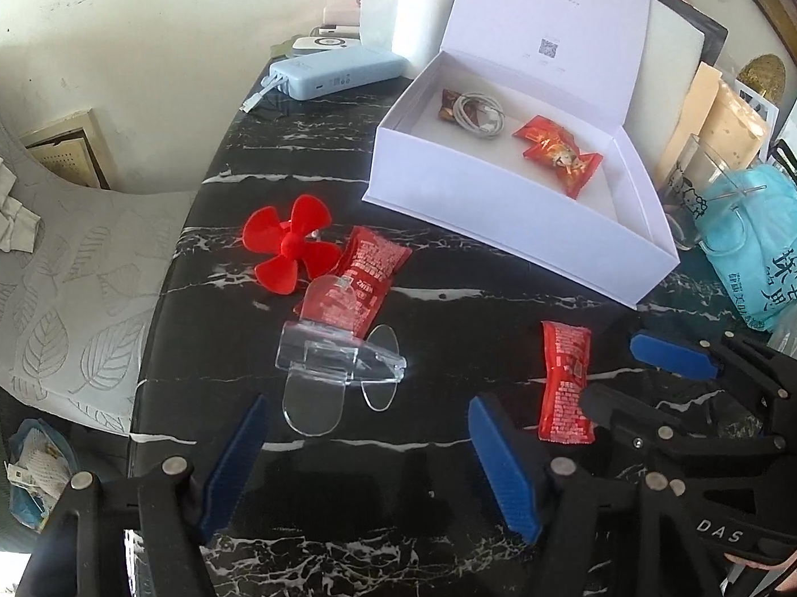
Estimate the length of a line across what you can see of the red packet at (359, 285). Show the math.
Physical size ≈ 3.2 cm
Edge pixels: (332, 270), (384, 299)
Apparent size = sqrt((384 - 332)^2 + (299 - 270)^2) = 60 px
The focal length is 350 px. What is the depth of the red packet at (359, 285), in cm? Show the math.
Distance from the camera = focal length * physical size / apparent size = 350 * 3.2 / 60 = 18.7 cm
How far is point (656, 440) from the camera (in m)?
0.09
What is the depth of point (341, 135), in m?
0.28
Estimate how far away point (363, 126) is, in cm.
28.9
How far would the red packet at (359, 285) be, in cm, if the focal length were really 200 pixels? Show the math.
Distance from the camera = focal length * physical size / apparent size = 200 * 3.2 / 60 = 10.7 cm
